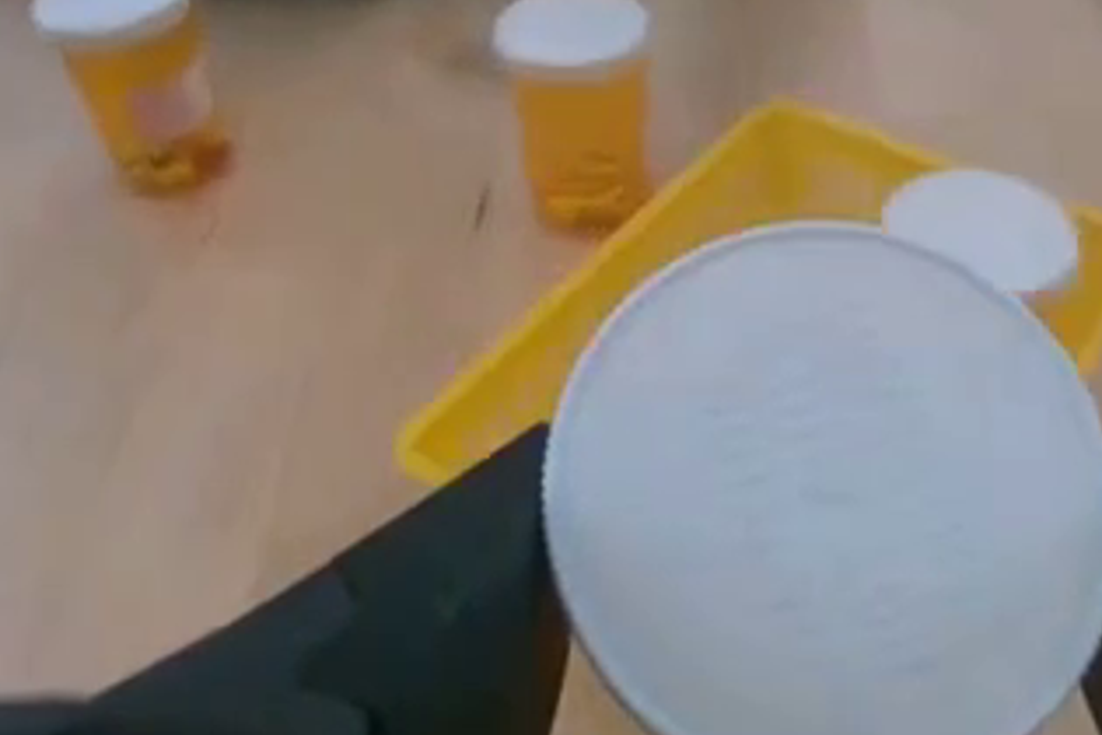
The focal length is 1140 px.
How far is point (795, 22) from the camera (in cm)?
45.5
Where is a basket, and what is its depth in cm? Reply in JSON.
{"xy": [795, 166], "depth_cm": 31.3}
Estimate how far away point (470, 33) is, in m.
0.453
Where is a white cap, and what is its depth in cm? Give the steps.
Position in the image: (974, 215)
Endpoints: (909, 183), (1078, 268)
Size in the image = √((1078 - 909)² + (268 - 183)²) = 189 px
True size ≈ 4.5 cm
Distance = focal length · true size / size in the image = 1140 · 4.5 / 189 = 27.1 cm
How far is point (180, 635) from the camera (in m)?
0.266
